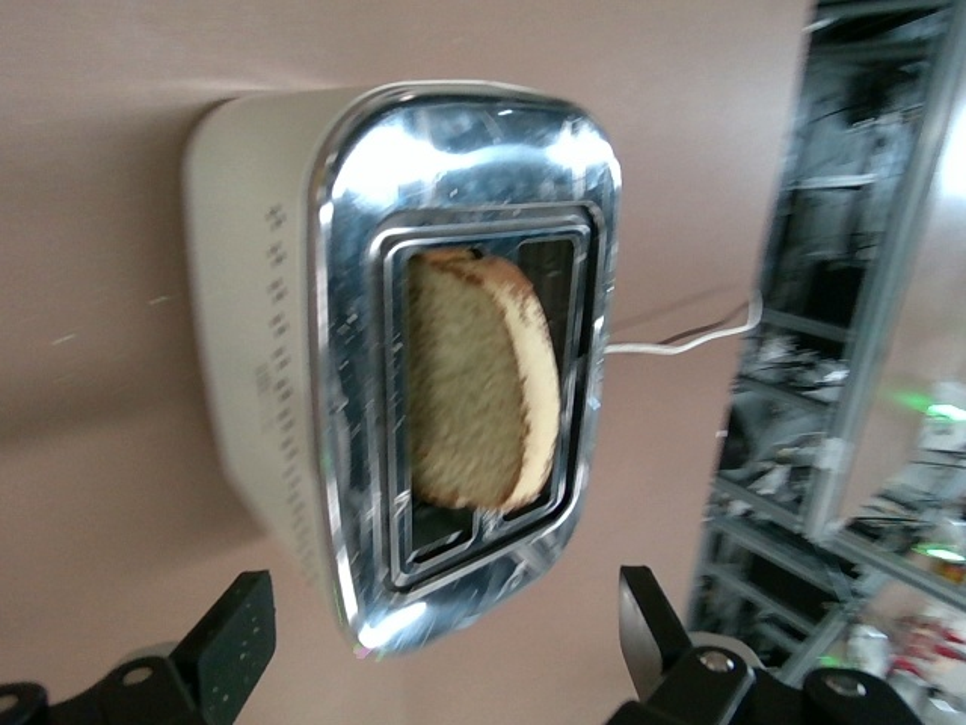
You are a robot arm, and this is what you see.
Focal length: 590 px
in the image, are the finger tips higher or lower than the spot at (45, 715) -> In the image, the finger tips appear higher than the spot at (45, 715).
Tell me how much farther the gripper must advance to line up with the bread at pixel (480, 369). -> 5.5 cm from the fingertips.
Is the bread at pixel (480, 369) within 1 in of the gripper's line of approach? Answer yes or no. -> no
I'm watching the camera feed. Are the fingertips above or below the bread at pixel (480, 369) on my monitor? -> In the frame, the fingertips are below the bread at pixel (480, 369).
